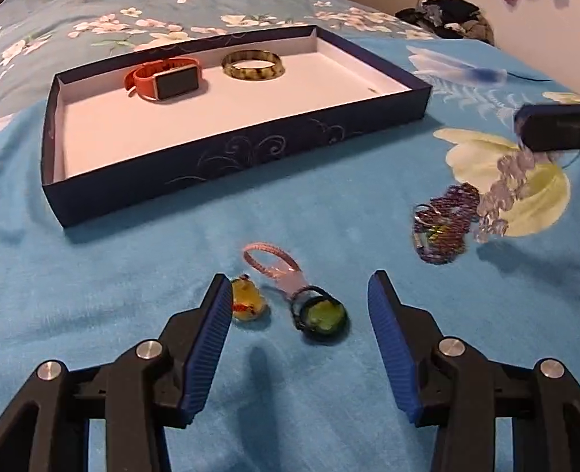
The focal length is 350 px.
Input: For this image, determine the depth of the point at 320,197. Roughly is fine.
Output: 21 cm.
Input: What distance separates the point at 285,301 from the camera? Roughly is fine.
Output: 16 cm.
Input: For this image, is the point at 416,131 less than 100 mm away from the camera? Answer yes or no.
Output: No.
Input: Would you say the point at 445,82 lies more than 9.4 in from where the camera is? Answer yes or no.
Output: Yes.
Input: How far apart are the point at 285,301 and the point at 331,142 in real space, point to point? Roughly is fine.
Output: 13 cm.
